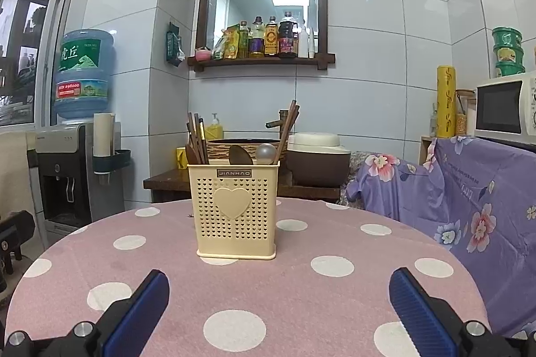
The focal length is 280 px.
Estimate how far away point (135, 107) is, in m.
1.046
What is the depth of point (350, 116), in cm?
135.0
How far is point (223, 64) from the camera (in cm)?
130.7
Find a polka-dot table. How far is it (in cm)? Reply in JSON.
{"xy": [235, 329], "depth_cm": 27.4}
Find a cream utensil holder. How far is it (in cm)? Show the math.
Position in the image: (235, 212)
Opposite edges: (193, 208), (275, 211)
Size in pixels = sqrt((275 - 193)^2 + (211 - 208)^2) = 82 px
Physical size: about 13.0 cm
Depth = focal length * physical size / size in pixels = 280 * 13.0 / 82 = 44.4 cm
